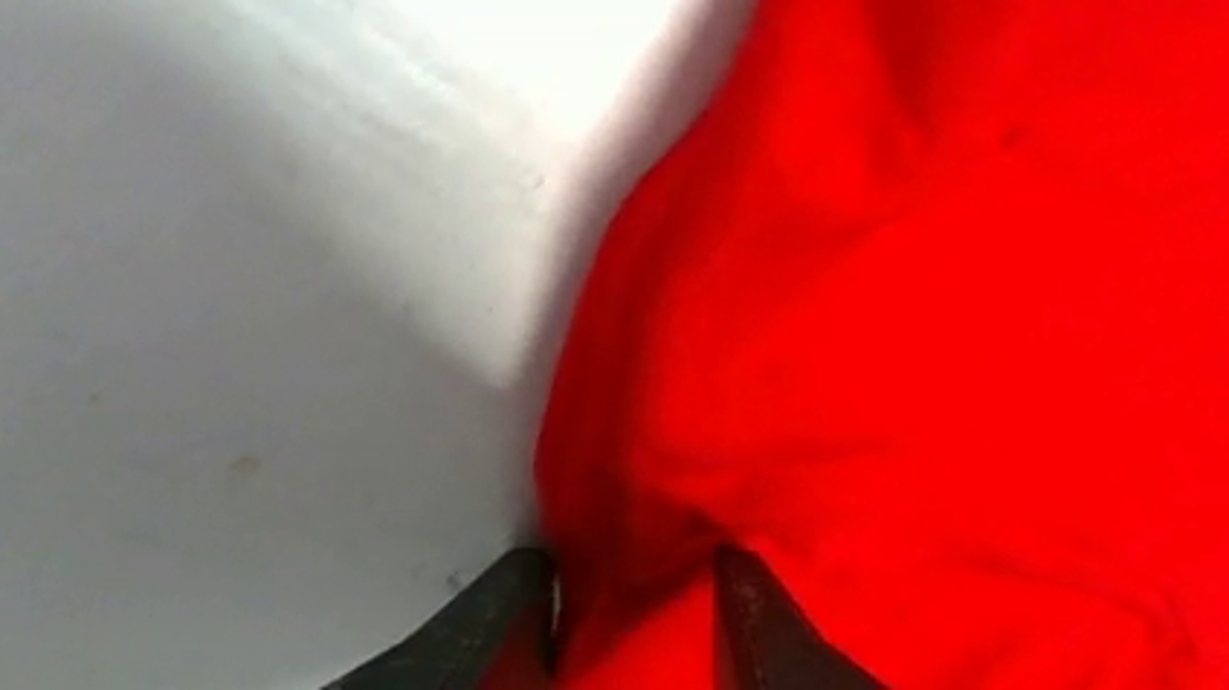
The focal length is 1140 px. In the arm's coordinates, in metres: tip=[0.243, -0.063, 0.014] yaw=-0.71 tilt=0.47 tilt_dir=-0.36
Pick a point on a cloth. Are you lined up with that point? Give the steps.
Cloth: at (1111, 288)
Spot straight below the gripper: (622, 565)
Gap right in the image ≈ 0.077 m
Gap up in the image ≈ 0.021 m
Image right, in the arm's axes = (cos(yaw), sin(yaw)) = (cos(-0.71), sin(-0.71)) = (0.758, -0.652)
Image up, in the arm's axes = (-sin(yaw), cos(yaw)) = (0.652, 0.758)
Move = gap right × image right + gap up × image up = 0.077 × (0.758, -0.652) + 0.021 × (0.652, 0.758) = (0.072, -0.034) m
Target = tip + move = (0.243, -0.063) + (0.072, -0.034) = (0.315, -0.097) m
Distance to move = √(0.072² + (-0.034)²) = 0.080 m
Lined up (within 0.02 m)? 0.080 ≥ 0.02, so no
